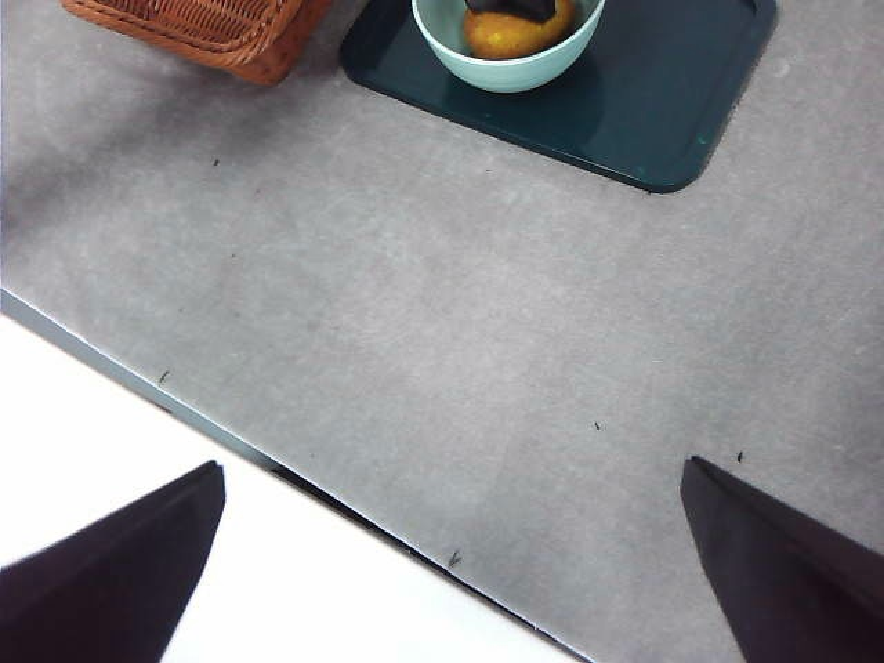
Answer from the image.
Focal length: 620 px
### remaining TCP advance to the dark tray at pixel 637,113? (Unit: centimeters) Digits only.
31.9

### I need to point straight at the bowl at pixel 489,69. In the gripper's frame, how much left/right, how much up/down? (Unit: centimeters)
right 2.1; up 8.2

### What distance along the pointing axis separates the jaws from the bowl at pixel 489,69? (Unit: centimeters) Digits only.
29.3

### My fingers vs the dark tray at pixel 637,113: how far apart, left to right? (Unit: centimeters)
right 11.8

